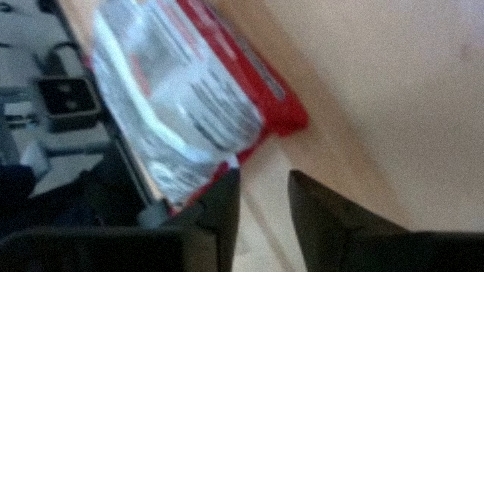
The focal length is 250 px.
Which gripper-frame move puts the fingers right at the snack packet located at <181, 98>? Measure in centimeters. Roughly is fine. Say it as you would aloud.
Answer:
four centimetres left, three centimetres up, two centimetres forward
